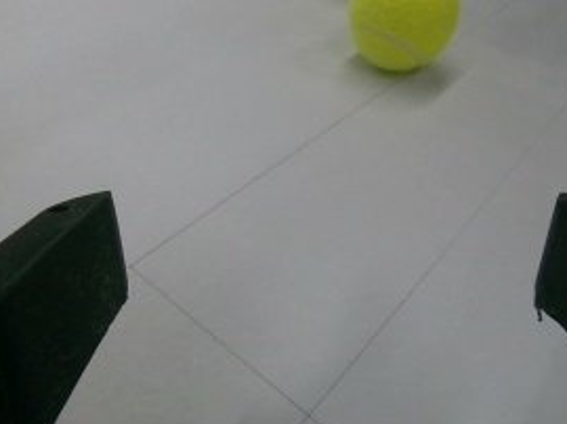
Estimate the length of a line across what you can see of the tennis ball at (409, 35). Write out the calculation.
Real size ≈ 5.7 cm
Edge pixels: (353, 35), (450, 35)
Size in the image = 450 − 353 = 97 px
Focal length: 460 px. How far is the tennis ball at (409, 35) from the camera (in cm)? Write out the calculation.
Depth = focal length × real size / size in the image = 460 × 5.7 / 97 = 27.0 cm
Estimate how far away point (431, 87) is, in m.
0.285
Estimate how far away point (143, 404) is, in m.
0.141
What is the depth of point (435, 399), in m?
0.147
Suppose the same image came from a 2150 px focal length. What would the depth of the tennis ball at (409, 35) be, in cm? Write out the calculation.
Depth = focal length × real size / size in the image = 2150 × 5.7 / 97 = 126.3 cm
